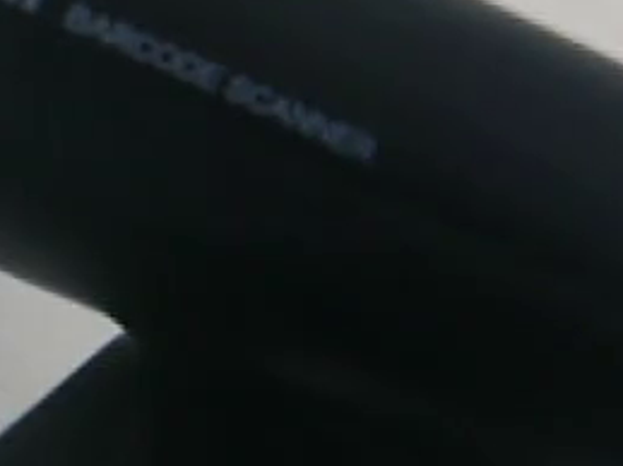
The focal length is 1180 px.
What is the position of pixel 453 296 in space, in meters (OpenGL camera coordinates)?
(0.011, -0.005, -0.090)

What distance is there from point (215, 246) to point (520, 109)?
0.03m

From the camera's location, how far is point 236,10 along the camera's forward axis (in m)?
0.09

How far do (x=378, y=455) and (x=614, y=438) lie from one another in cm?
2.0

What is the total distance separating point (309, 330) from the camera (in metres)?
0.09

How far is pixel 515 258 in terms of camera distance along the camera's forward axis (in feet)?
0.29

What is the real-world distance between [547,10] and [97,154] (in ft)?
0.68

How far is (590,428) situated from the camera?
93 mm

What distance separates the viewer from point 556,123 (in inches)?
3.59

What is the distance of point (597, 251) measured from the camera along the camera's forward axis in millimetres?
89

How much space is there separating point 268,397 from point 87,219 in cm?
2.2

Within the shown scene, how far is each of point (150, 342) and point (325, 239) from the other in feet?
0.07

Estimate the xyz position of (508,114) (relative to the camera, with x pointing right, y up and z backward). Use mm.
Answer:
(15, 9, -91)

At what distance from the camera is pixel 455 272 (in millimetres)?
90

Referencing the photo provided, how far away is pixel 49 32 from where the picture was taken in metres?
0.09

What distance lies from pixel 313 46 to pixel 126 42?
1.4cm

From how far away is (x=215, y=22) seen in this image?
0.09m

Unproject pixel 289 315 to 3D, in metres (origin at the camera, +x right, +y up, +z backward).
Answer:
(-0.002, -0.006, -0.094)
